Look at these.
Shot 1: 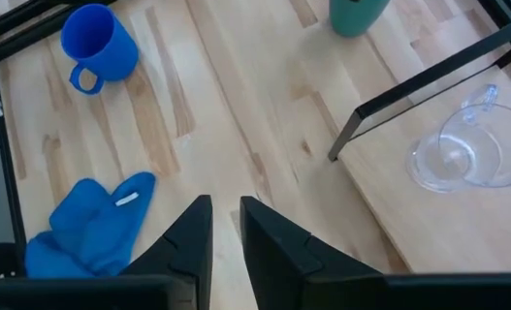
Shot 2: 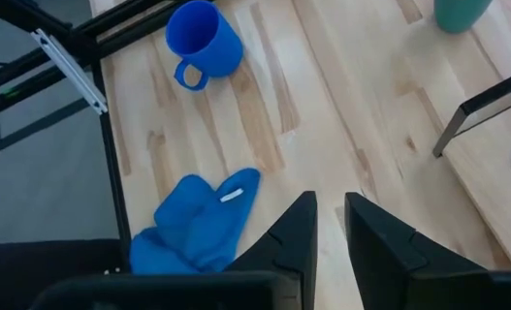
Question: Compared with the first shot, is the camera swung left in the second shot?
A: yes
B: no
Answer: A

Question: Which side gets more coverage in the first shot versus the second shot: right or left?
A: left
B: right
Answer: B

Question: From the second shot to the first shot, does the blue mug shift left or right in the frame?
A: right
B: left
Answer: B

